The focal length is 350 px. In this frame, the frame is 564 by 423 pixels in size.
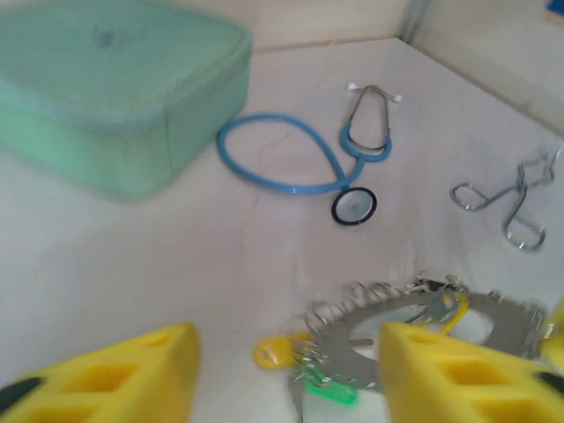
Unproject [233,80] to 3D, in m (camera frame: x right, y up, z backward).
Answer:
(-0.057, 0.151, -0.401)

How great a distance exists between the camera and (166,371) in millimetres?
70

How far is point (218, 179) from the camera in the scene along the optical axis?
0.366 metres

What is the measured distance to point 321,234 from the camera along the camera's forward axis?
1.096 ft

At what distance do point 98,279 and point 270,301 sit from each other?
137 millimetres

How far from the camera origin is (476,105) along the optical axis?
571 millimetres

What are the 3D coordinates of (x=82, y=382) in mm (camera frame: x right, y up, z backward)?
(-39, -33, -67)

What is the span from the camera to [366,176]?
40.4 centimetres

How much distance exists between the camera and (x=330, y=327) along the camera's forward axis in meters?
0.255

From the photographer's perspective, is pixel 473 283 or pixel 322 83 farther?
pixel 322 83

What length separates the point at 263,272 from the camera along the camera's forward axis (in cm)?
29.6

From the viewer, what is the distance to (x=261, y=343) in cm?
25.5

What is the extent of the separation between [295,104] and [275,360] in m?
0.355

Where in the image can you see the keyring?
(343, 339)

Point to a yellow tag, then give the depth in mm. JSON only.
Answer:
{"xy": [275, 351], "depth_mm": 251}

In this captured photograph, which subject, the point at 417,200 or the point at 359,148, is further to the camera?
the point at 359,148

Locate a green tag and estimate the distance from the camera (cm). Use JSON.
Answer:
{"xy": [330, 392], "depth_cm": 23.0}

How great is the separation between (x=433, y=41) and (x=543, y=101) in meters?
0.261

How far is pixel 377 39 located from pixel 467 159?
0.390 m
